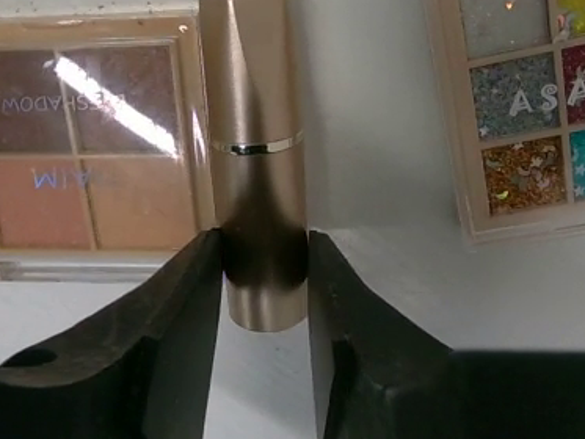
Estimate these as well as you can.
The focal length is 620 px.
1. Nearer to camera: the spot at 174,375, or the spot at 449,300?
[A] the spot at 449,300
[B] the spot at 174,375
B
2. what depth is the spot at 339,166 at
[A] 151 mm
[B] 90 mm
A
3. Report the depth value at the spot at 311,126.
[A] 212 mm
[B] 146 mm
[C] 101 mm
B
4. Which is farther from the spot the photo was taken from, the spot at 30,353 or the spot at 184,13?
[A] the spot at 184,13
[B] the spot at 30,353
A
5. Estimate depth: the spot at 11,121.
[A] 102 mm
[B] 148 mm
B
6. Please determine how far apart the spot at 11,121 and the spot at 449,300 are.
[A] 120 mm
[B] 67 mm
A
